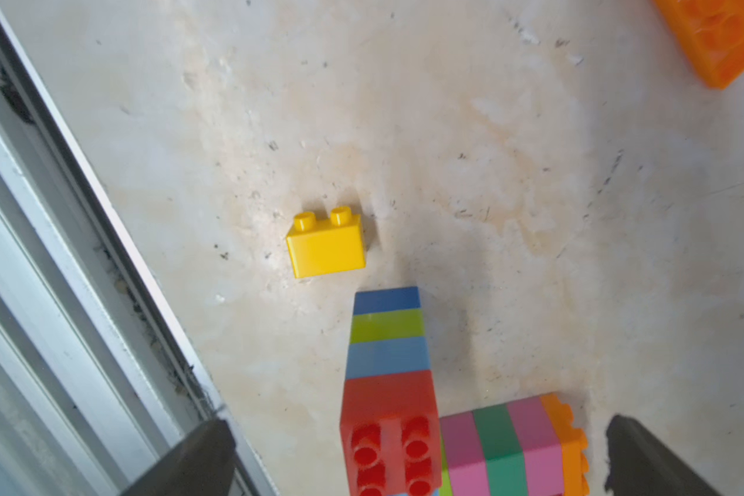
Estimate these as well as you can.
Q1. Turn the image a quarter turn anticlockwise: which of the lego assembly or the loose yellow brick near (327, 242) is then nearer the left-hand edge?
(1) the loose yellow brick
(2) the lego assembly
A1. 1

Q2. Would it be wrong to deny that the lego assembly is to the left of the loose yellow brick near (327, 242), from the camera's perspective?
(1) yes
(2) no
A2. 2

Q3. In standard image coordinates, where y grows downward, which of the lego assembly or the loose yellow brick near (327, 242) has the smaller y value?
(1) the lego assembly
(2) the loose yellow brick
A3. 2

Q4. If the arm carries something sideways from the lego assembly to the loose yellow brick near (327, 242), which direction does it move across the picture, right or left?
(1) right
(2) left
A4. 2

